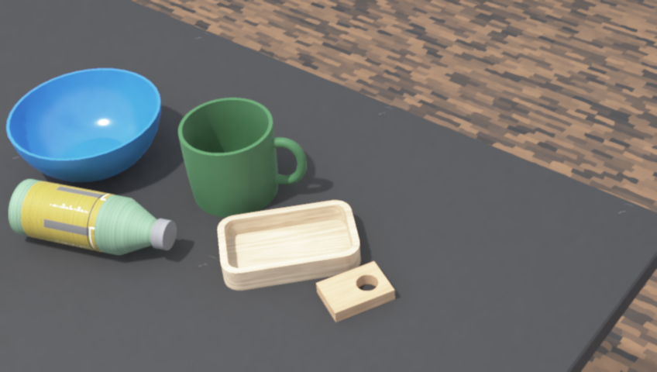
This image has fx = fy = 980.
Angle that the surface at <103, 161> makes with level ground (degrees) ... 78 deg
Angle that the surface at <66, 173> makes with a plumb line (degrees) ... 23 deg
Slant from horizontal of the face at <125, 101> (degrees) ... 60 deg
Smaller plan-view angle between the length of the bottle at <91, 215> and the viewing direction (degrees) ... 68 deg
